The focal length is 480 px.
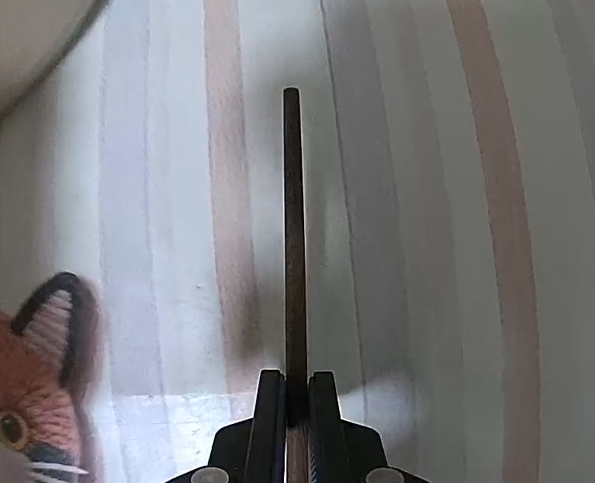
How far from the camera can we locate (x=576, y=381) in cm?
13.7

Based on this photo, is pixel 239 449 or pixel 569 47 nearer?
pixel 239 449

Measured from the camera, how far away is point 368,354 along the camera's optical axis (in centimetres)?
14.2

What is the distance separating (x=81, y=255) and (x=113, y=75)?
0.211 feet

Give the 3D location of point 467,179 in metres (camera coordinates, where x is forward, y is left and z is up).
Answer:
(0.145, -0.054, 0.020)

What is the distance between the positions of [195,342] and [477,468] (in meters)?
0.102

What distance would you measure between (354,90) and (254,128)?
1.38 inches

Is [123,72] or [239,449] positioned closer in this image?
[239,449]

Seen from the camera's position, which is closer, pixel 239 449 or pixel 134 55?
pixel 239 449

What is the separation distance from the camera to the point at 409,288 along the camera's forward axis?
5.63 inches

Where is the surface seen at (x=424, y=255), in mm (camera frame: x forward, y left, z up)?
(144, -39, -4)

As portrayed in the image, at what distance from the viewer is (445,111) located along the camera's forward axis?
0.483 ft

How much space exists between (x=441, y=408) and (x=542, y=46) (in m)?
0.132

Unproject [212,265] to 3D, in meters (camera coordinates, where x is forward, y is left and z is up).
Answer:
(0.146, 0.026, -0.007)

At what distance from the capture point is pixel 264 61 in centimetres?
15.1

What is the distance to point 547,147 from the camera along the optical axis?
0.474ft

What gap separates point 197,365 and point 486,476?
0.338ft

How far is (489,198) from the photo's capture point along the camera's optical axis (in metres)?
0.144

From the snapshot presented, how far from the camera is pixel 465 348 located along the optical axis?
14.1 centimetres

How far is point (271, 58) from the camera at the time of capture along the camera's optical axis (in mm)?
151

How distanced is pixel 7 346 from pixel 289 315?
10.5 cm
